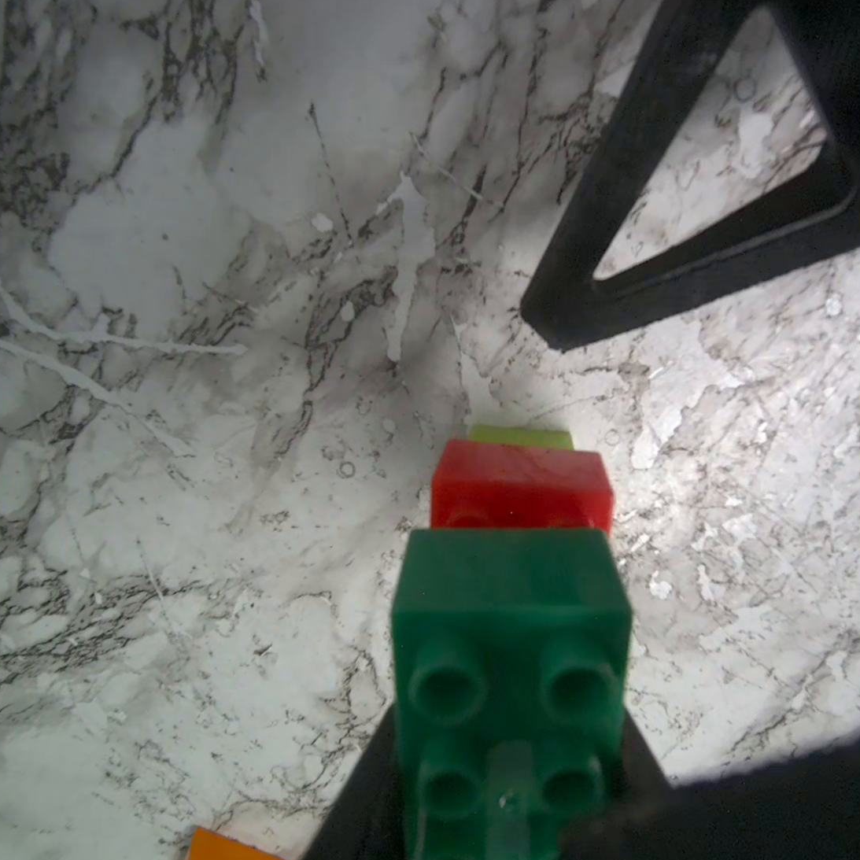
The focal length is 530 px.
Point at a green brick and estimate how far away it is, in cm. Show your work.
Pixel: (509, 607)
Endpoints: (396, 709), (622, 709)
Size in the image = 622 − 396 = 226 px
Physical size ≈ 2.9 cm
Depth = focal length × physical size / size in the image = 530 × 2.9 / 226 = 6.8 cm
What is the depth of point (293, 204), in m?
0.140
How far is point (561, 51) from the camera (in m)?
0.127
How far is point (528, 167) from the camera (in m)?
0.136
